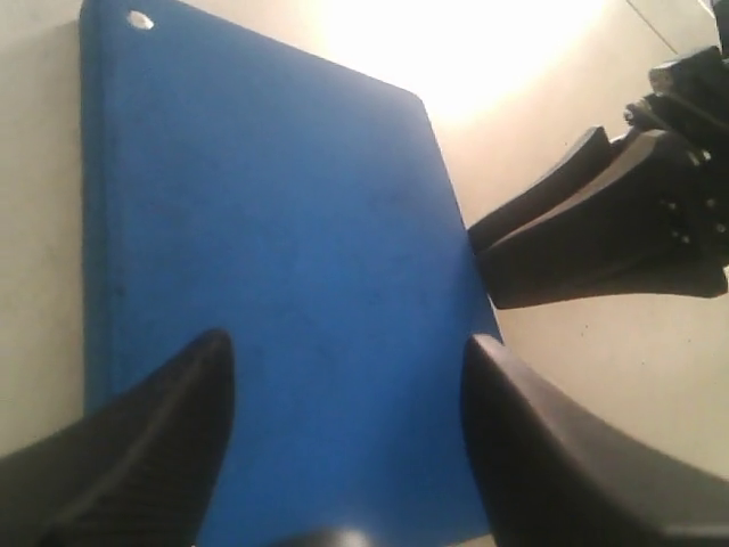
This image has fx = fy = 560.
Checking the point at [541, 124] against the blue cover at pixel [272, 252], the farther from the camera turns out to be the point at [541, 124].
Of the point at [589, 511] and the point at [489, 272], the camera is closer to the point at [589, 511].
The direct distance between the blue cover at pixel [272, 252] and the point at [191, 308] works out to 3.3 centimeters.
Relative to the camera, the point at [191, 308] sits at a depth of 14.8 centimeters.
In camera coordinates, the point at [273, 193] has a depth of 18.3 centimeters.
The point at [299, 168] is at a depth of 19.5 centimeters.
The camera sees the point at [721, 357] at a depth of 35.2 centimeters.
